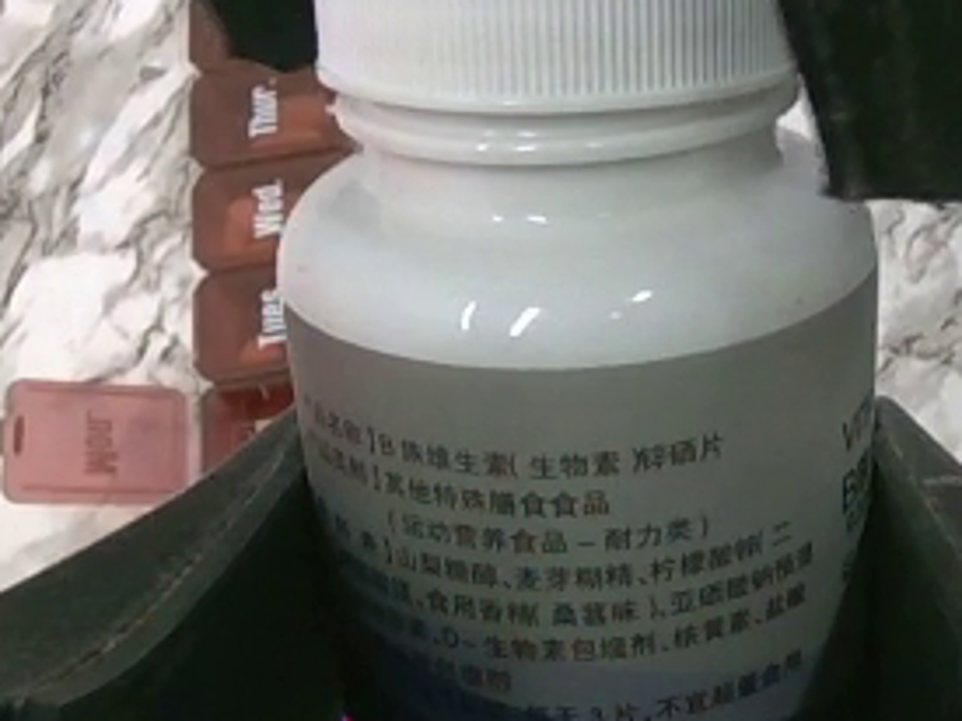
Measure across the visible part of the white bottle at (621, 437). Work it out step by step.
Actual size ≈ 4.5 cm
Endpoints: (306, 437), (869, 437)
Size in pixels = 869 − 306 = 563 px
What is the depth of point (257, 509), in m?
0.109
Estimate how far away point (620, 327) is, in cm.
9.4
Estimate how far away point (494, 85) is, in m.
0.093
